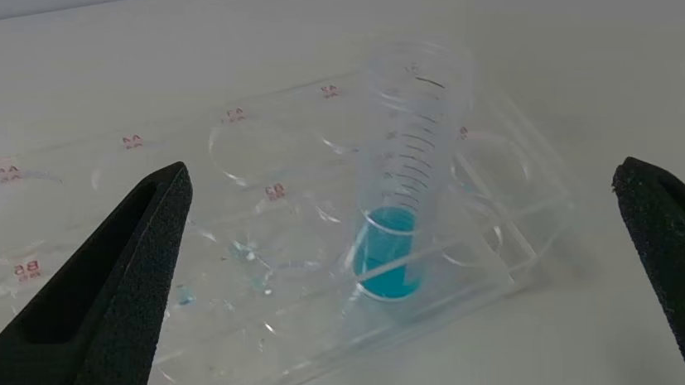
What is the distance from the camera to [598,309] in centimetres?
24.5

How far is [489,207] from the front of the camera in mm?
270

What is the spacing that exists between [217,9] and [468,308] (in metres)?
0.24

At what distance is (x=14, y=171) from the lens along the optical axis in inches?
10.00

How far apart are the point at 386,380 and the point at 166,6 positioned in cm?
25.9

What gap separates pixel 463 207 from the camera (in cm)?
26.7

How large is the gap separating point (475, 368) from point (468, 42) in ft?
0.71

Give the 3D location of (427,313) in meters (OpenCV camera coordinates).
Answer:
(0.038, 0.053, 0.234)

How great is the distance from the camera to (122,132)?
274 mm

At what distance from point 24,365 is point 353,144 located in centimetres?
22.7

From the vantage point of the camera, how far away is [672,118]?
1.087ft

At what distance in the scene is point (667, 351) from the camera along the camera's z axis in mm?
237

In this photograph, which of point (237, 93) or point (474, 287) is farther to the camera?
point (237, 93)

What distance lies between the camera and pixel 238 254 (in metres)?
0.24

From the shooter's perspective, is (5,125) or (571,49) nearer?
(5,125)

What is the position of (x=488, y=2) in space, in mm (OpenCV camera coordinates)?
(105, -137, 379)

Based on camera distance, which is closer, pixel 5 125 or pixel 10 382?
pixel 10 382

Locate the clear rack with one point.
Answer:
[302,333]
